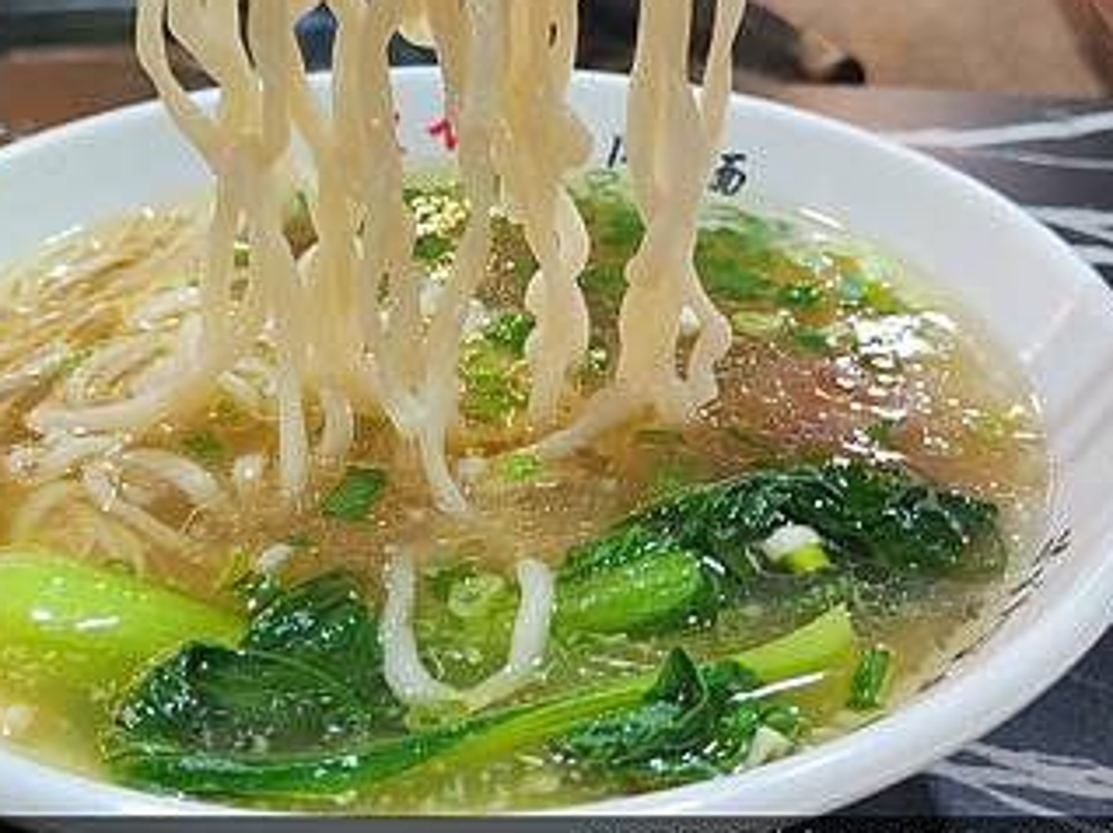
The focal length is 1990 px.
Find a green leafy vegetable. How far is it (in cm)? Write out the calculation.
Position in the image: (372, 761)
Edges: (113, 768), (848, 656)
Size in the image = √((848 - 113)² + (768 - 656)²) = 743 px
Real size ≈ 11.0 cm
Distance from the camera = focal length × real size / size in the image = 1990 × 11.0 / 743 = 29.5 cm
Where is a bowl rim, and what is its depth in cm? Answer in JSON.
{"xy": [740, 792], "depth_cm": 25.5}
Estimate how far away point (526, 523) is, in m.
0.35
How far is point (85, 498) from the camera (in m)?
0.36
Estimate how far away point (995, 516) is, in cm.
33.7
